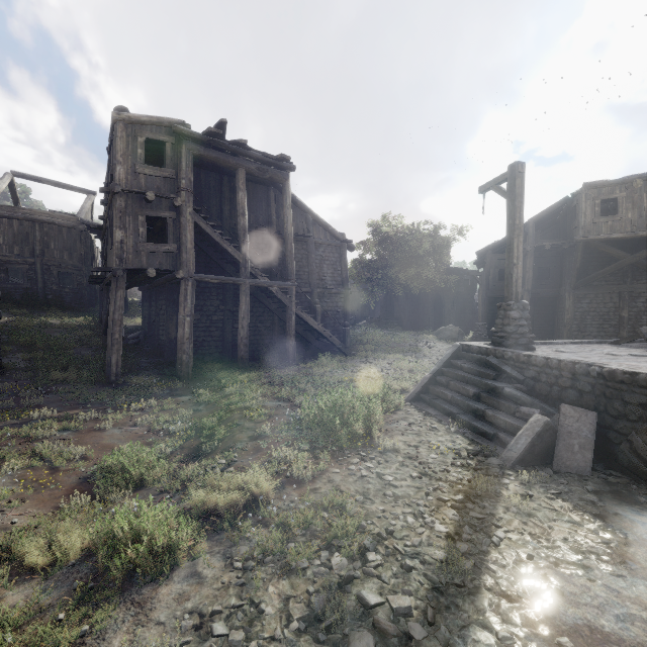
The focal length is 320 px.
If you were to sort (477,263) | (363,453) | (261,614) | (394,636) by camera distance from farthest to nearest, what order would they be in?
(477,263) → (363,453) → (261,614) → (394,636)

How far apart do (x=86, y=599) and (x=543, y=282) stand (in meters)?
27.0

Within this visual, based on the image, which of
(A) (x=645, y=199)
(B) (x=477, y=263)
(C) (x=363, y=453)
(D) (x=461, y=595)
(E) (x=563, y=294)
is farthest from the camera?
(B) (x=477, y=263)

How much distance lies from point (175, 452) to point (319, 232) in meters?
14.7

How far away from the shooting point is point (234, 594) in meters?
2.88

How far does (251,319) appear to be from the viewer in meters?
16.4

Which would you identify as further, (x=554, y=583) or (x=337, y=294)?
(x=337, y=294)

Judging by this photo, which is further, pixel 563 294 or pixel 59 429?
pixel 563 294

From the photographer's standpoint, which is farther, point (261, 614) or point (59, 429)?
point (59, 429)

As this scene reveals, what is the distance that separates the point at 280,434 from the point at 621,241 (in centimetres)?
2176

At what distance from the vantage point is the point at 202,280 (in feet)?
42.1

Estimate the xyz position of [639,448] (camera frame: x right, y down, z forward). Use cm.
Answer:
(472, 187, 484)

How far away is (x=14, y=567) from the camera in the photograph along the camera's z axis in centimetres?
337

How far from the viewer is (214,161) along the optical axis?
13.1 metres

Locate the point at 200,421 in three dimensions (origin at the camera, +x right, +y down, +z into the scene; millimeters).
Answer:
(-3248, 2580, 8555)

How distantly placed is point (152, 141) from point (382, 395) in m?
12.3

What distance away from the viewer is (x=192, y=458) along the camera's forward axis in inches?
270

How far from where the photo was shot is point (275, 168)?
15.7 meters

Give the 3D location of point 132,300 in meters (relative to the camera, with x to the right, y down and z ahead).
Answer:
(-17.64, -2.11, 29.95)

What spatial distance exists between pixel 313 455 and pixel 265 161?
13.0 m

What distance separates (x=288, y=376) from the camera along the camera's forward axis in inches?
478

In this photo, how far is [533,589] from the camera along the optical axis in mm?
2943

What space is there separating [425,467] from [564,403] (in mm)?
3091
